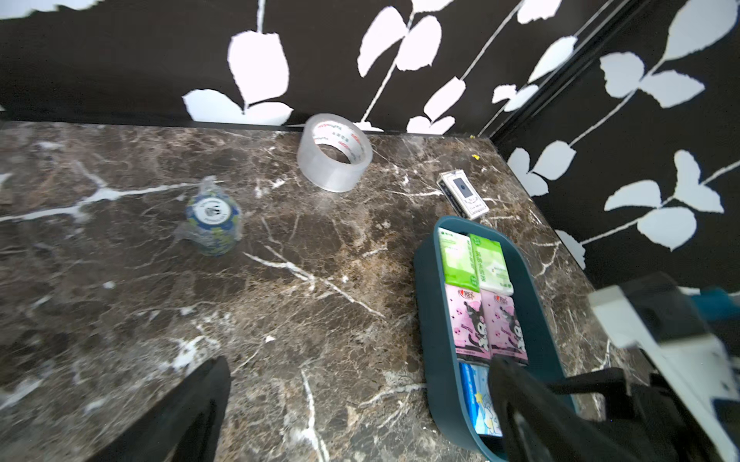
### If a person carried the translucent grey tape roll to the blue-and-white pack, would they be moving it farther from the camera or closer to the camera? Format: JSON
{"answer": "closer"}

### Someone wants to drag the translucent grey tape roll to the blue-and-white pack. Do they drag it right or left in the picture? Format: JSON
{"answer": "right"}

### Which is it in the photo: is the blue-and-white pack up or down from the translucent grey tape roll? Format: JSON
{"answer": "down"}

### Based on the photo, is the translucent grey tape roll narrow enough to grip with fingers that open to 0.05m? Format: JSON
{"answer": false}

